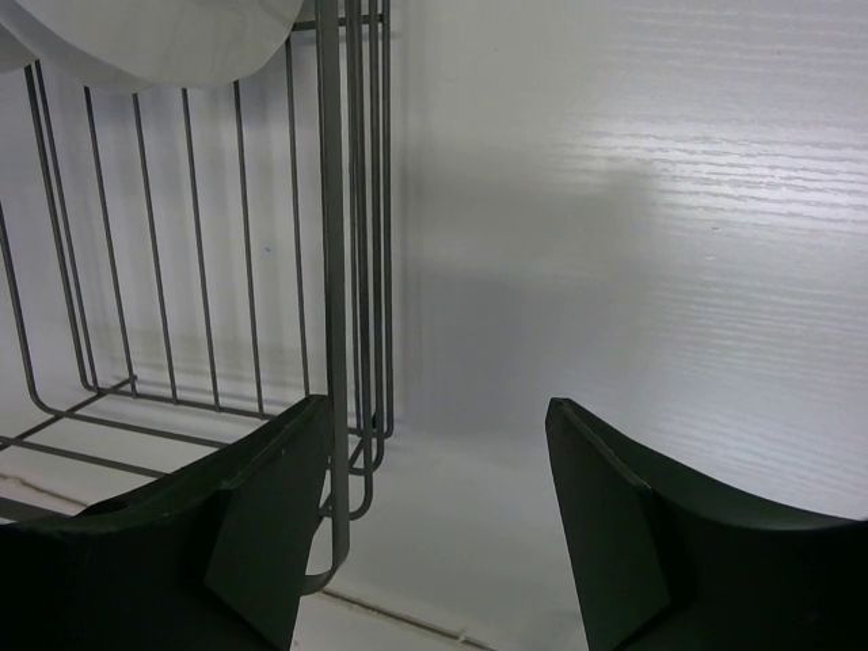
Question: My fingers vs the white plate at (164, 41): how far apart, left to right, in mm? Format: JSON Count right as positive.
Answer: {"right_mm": -84}

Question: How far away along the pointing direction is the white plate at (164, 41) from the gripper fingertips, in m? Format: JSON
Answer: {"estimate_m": 0.097}

